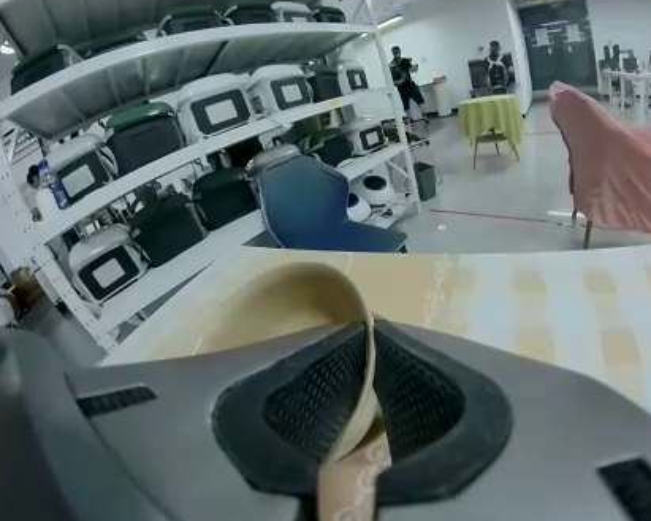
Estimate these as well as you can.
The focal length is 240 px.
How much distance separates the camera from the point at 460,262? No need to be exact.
Approx. 259 millimetres
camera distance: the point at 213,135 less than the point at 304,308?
No
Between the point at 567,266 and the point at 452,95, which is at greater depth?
The point at 452,95
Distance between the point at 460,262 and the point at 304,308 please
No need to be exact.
Approx. 201 millimetres
